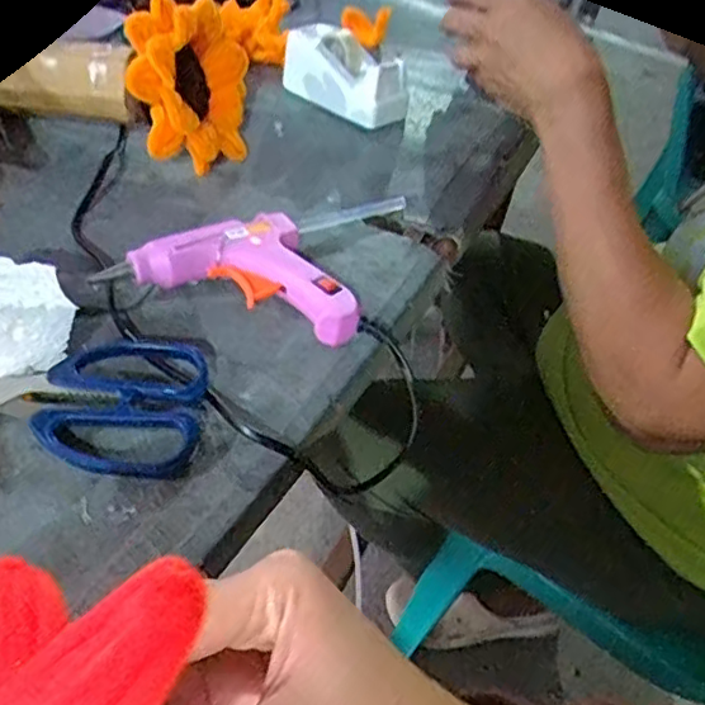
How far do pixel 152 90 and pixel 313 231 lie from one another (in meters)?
0.131

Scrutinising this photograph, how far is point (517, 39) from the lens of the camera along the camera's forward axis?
0.521 metres

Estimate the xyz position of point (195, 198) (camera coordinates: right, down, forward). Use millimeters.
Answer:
(-105, -104, 480)

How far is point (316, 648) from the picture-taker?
20.1cm

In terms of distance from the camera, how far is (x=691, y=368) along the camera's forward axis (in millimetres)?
471

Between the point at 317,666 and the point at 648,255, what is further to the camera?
the point at 648,255

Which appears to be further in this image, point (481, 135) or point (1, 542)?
point (481, 135)

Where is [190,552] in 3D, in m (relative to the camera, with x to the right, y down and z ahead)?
(-0.067, 0.083, 0.295)

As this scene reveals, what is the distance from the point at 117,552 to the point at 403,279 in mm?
224

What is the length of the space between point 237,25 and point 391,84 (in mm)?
154

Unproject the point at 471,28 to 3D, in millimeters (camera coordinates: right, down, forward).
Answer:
(92, -252, 556)

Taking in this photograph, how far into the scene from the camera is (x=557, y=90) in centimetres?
49.5

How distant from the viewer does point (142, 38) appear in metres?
0.434

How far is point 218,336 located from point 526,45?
0.315 meters

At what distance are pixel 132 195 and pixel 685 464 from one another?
0.481 m

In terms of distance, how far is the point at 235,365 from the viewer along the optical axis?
0.377 m

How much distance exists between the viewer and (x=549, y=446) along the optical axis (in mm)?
666

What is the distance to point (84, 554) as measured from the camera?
29.2cm

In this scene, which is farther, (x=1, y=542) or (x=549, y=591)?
(x=549, y=591)

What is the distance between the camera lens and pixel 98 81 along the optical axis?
45.5 cm

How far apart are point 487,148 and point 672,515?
35.3cm

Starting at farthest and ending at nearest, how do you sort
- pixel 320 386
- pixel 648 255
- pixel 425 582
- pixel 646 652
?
pixel 425 582 > pixel 646 652 > pixel 648 255 > pixel 320 386

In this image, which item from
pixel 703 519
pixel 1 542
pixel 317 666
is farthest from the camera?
pixel 703 519
